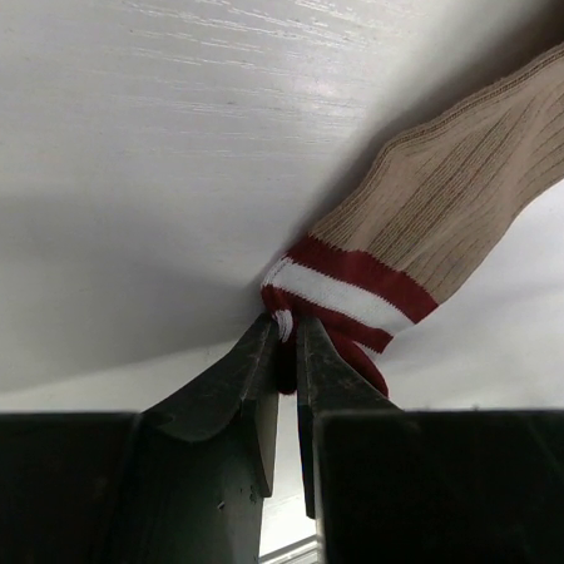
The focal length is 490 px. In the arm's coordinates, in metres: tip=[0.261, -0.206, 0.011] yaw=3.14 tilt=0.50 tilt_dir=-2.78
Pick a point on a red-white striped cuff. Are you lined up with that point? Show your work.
Red-white striped cuff: at (364, 301)
Where the gripper would land: (284, 317)
Offset right in the image ≈ 0.028 m
Offset up in the image ≈ -0.004 m
Image right, in the arm's axes = (cos(yaw), sin(yaw)) = (cos(3.14), sin(3.14)) = (-1.000, 0.002)
Image up, in the arm's axes = (-sin(yaw), cos(yaw)) = (-0.002, -1.000)
Move = offset right × image right + offset up × image up = 0.028 × (-1.000, 0.002) + (-0.004) × (-0.002, -1.000) = (-0.028, 0.004) m
Target = tip + move = (0.261, -0.206) + (-0.028, 0.004) = (0.233, -0.202) m
Length of the move = √((-0.028)² + 0.004²) = 0.028 m
Lined up (within 0.02 m)? 0.028 ≥ 0.02, so no
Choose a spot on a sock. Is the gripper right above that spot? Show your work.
Sock: at (445, 188)
Where the gripper would land: (284, 317)
Offset right in the image ≈ 0.052 m
Offset up in the image ≈ 0.033 m
Image right, in the arm's axes = (cos(yaw), sin(yaw)) = (cos(3.14), sin(3.14)) = (-1.000, 0.002)
Image up, in the arm's axes = (-sin(yaw), cos(yaw)) = (-0.002, -1.000)
Move = offset right × image right + offset up × image up = 0.052 × (-1.000, 0.002) + 0.033 × (-0.002, -1.000) = (-0.052, -0.033) m
Target = tip + move = (0.261, -0.206) + (-0.052, -0.033) = (0.209, -0.239) m
Length of the move = √((-0.052)² + (-0.033)²) = 0.062 m
Lined up (within 0.02 m)? 0.062 ≥ 0.02, so no
